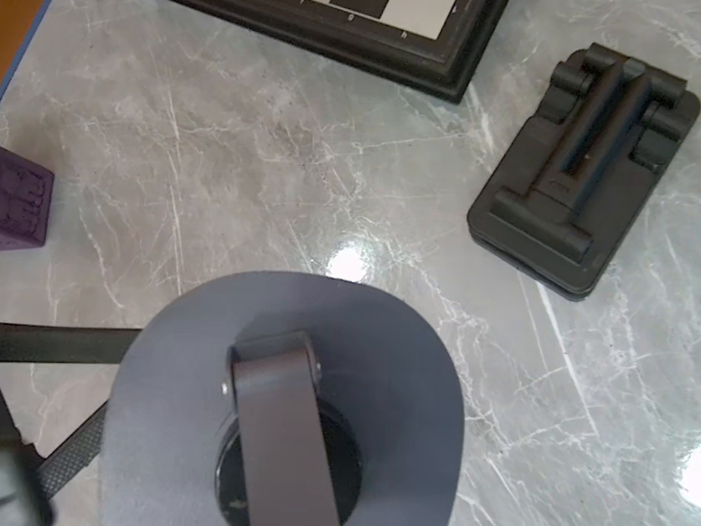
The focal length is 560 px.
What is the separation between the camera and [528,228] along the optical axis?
27.5cm

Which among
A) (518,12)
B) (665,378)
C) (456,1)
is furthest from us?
(518,12)

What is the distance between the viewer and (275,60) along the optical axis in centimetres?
37.9

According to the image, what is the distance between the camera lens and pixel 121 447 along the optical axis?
0.436 feet

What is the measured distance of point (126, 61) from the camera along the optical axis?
0.424 metres

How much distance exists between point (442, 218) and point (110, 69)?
28.3cm

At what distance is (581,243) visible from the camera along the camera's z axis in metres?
0.262

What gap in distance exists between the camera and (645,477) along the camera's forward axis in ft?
0.874

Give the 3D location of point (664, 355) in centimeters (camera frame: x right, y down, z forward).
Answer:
(15.0, 4.1, 27.3)

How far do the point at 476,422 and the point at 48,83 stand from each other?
15.87 inches

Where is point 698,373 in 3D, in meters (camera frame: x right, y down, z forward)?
(0.162, 0.048, 0.267)

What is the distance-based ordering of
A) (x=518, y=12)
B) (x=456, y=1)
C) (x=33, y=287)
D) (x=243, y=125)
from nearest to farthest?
(x=456, y=1), (x=518, y=12), (x=243, y=125), (x=33, y=287)

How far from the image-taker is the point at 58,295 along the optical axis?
0.402 metres

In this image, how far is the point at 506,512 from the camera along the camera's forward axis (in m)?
0.283

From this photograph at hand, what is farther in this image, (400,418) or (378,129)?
(378,129)

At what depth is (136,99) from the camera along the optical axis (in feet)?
1.357

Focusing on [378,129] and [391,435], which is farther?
[378,129]

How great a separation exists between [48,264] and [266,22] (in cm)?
22.7

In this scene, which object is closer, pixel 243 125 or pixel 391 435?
pixel 391 435

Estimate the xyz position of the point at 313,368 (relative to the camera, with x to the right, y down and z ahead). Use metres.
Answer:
(-0.008, 0.020, 0.117)

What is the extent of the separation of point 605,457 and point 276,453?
222mm

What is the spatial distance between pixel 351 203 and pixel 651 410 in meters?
0.187
